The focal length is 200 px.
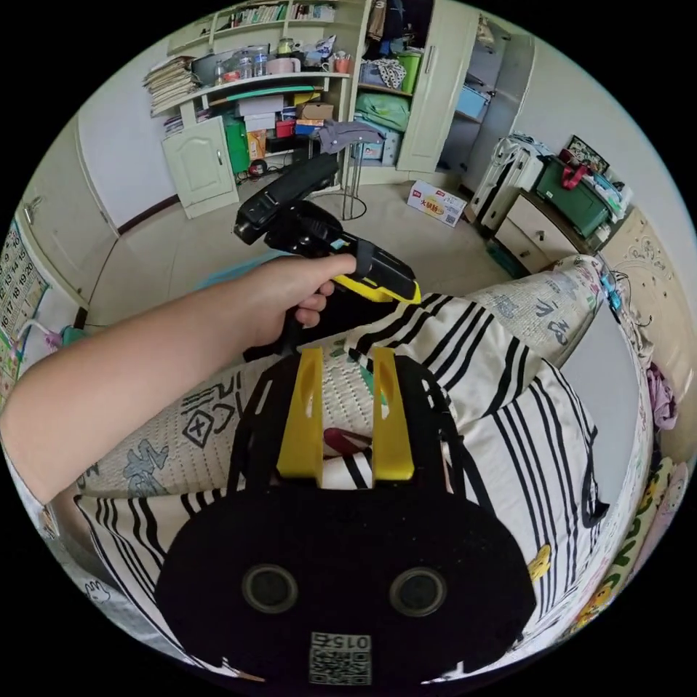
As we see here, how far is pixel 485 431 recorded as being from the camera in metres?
0.21

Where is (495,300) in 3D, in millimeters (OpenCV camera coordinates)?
(306, -101, 355)

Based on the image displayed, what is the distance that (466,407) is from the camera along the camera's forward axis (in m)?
0.23

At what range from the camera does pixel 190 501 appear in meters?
0.14

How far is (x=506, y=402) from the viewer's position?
9.09 inches

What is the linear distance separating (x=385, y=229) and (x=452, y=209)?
0.71 m

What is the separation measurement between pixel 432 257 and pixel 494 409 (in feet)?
4.38

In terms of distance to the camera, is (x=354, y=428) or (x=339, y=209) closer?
(x=354, y=428)

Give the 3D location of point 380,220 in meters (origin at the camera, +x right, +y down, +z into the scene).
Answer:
(0.255, -0.998, 1.417)

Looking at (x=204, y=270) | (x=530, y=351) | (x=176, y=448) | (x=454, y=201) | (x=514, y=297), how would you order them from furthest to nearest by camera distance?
(x=454, y=201) → (x=204, y=270) → (x=514, y=297) → (x=530, y=351) → (x=176, y=448)

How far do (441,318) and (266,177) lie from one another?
2555 mm

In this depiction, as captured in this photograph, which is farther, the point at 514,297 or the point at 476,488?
the point at 514,297

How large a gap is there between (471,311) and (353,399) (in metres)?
0.26

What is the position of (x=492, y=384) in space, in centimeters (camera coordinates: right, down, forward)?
(20.2, 4.9, 24.3)

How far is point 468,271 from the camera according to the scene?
4.155 ft

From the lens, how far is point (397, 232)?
1368 millimetres

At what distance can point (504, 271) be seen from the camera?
1.34m

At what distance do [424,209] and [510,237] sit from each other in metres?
0.79

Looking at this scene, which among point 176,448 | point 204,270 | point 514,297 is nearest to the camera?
point 176,448

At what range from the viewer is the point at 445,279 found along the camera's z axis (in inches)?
47.09

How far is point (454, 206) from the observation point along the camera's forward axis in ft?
4.54

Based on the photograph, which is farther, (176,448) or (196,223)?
(196,223)

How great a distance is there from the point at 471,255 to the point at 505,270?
0.35 m
